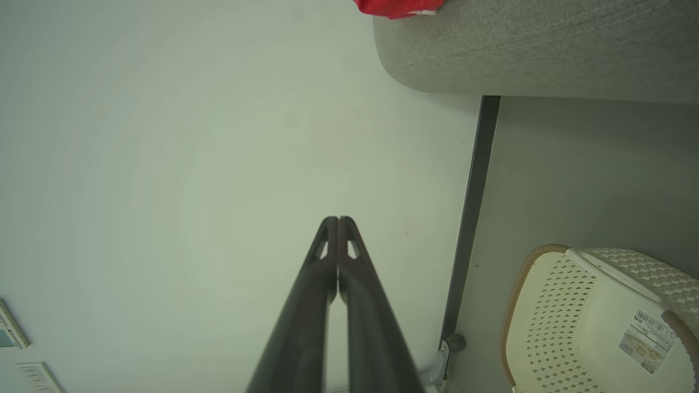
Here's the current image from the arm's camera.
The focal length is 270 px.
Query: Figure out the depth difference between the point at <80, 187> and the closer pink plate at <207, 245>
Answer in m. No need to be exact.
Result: no pink plate visible
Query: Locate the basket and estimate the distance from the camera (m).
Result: <595, 322>, 0.45 meters
